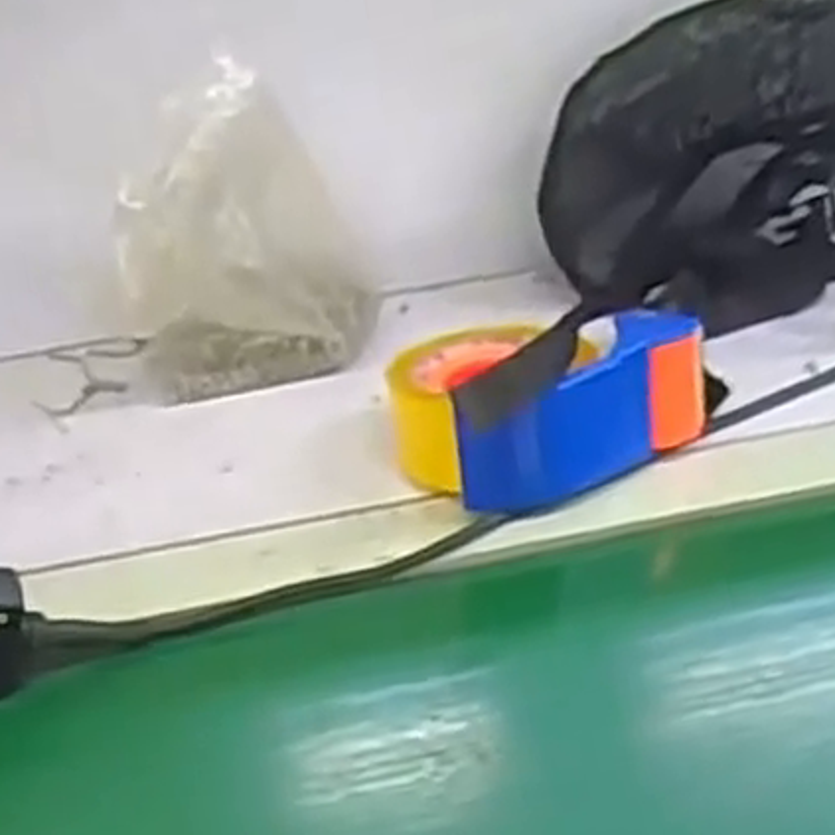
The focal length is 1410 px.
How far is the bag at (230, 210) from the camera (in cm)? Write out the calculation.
Endpoints: (216, 57), (312, 376)
Real size ~ 18.9 cm
Apparent size = sqrt((312 - 216)**2 + (376 - 57)**2) = 333 px
Distance from the camera = focal length * real size / apparent size = 1410 * 18.9 / 333 = 80.0 cm
